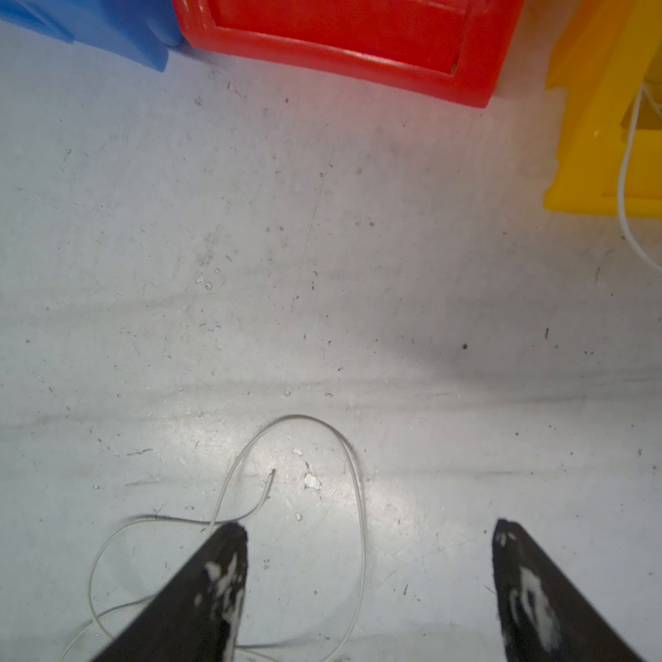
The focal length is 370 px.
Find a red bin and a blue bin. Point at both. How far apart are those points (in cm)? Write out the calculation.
Red bin: at (430, 47), depth ≈ 12.9 cm
Blue bin: at (132, 28), depth ≈ 13.2 cm
Difference across the image ≈ 10.6 cm
Depth difference = 13.2 - 12.9 = 0.3 cm
Total distance = √(difference across the image² + depth difference²) = √(10.6² + 0.3²) = 10.6 cm
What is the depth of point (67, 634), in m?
0.201
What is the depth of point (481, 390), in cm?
17.2
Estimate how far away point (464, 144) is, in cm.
16.5
